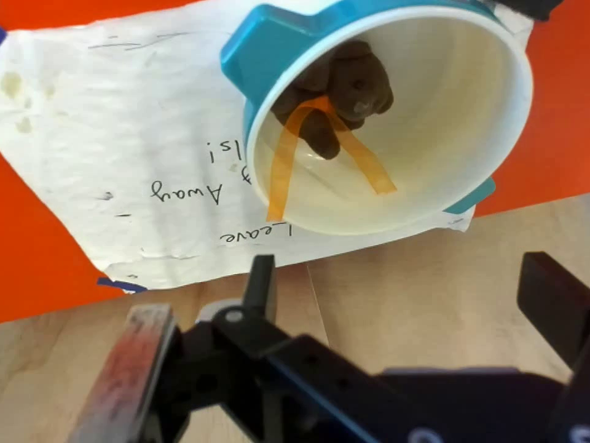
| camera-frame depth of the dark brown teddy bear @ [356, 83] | 8.3 inches |
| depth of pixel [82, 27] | 7.8 inches |
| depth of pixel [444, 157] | 9.1 inches |
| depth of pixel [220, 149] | 10.3 inches |
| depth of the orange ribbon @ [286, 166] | 8.8 inches |
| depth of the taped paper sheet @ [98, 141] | 9.6 inches |
